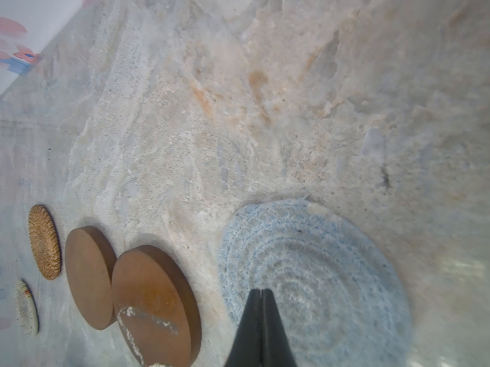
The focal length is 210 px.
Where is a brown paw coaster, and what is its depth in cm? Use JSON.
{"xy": [91, 257], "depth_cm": 21.8}
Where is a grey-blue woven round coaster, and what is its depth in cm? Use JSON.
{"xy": [295, 250], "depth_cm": 10.8}
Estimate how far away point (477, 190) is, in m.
0.077
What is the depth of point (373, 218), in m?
0.095
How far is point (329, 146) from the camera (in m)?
0.101
